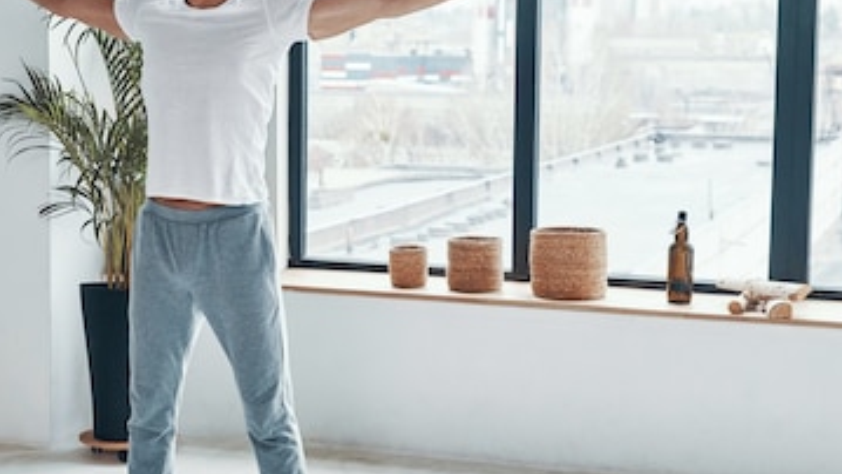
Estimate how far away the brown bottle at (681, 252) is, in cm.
513.7
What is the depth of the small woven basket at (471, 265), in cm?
536.3
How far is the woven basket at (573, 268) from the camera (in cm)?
521.1
